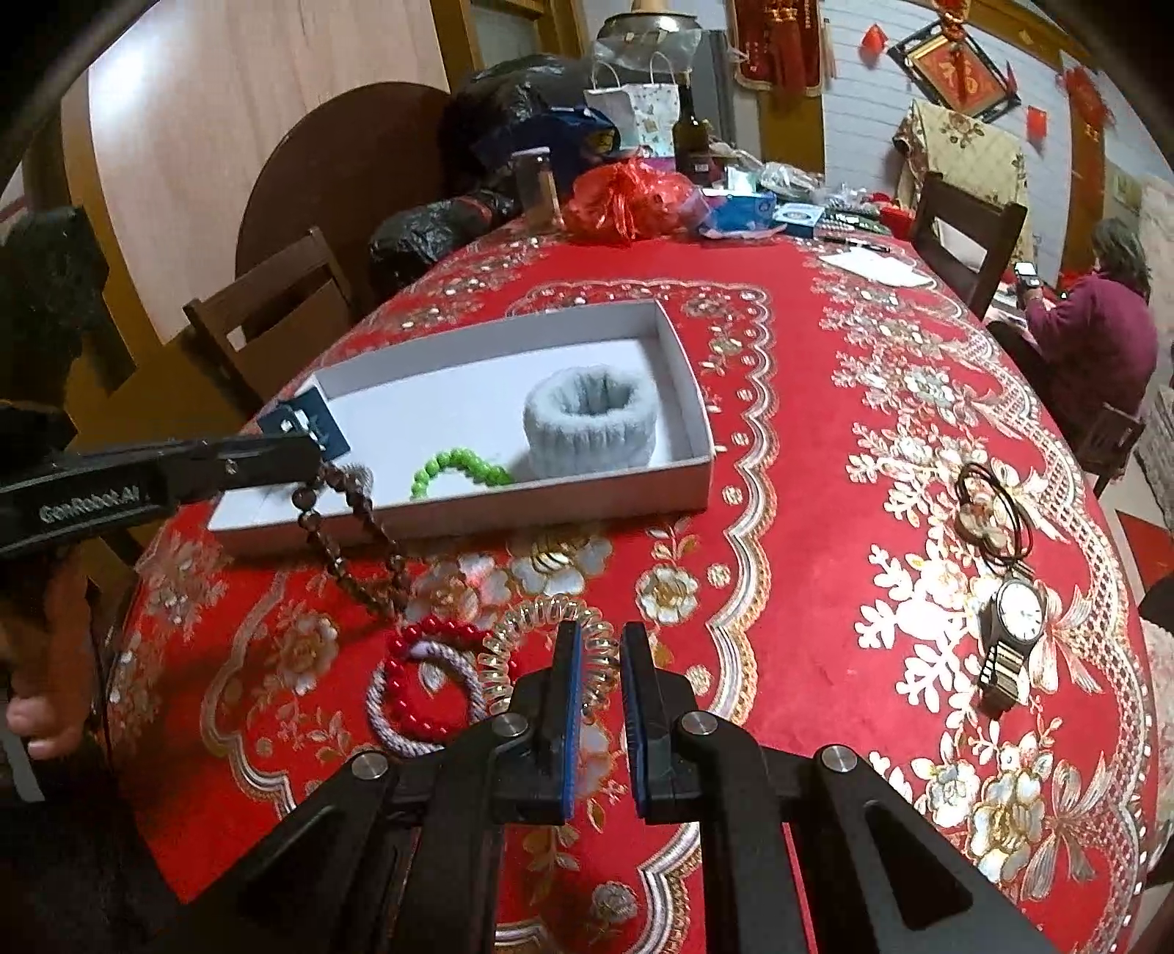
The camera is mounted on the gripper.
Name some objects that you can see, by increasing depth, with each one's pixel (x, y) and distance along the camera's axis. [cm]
gray braided hair tie: [441, 654]; 19.0 cm
red bead bracelet: [436, 640]; 19.5 cm
light gray fabric scrunchie: [578, 421]; 21.5 cm
green bead bracelet: [480, 472]; 26.3 cm
white cardboard box: [397, 406]; 35.2 cm
red plastic bag: [624, 202]; 58.1 cm
brown wooden chair: [277, 317]; 76.0 cm
red plastic bag: [899, 221]; 95.4 cm

